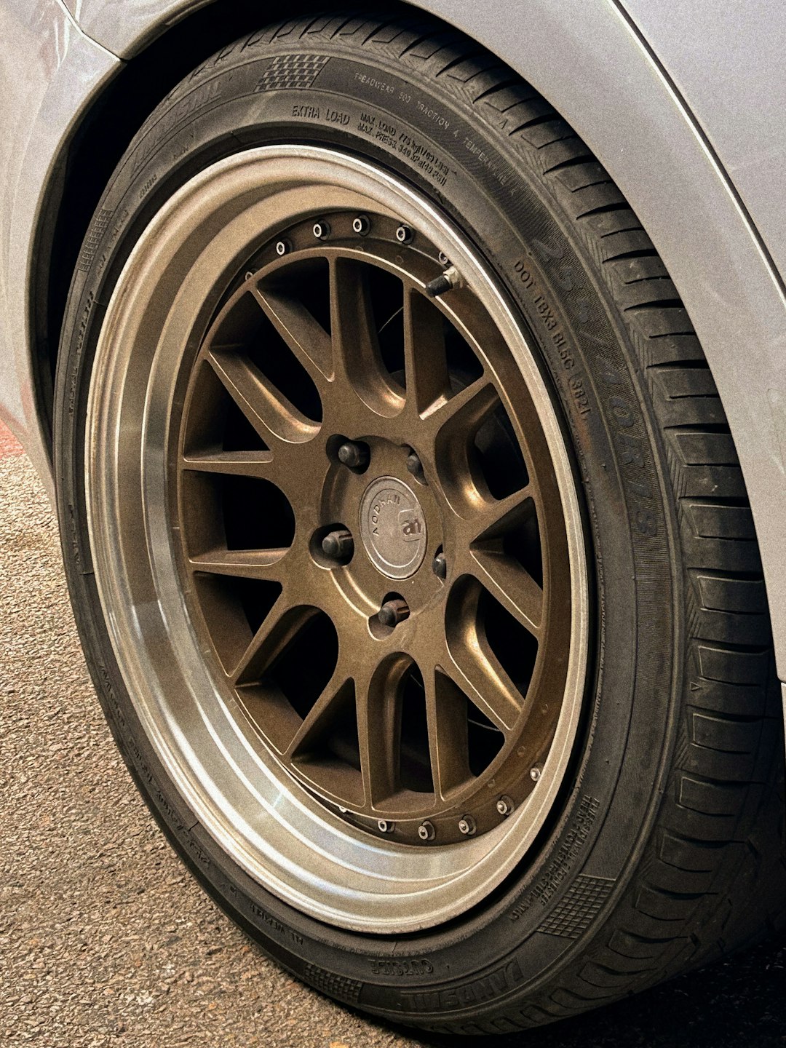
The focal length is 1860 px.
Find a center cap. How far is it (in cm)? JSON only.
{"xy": [393, 528], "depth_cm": 115.7}
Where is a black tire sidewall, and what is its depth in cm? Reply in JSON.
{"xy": [606, 487], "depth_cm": 94.8}
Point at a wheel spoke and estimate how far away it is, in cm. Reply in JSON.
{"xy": [357, 338], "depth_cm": 115.7}
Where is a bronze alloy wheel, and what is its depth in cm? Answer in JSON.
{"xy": [338, 535], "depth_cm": 119.7}
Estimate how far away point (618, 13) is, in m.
0.893
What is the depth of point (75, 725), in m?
1.561
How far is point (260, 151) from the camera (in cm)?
110.0
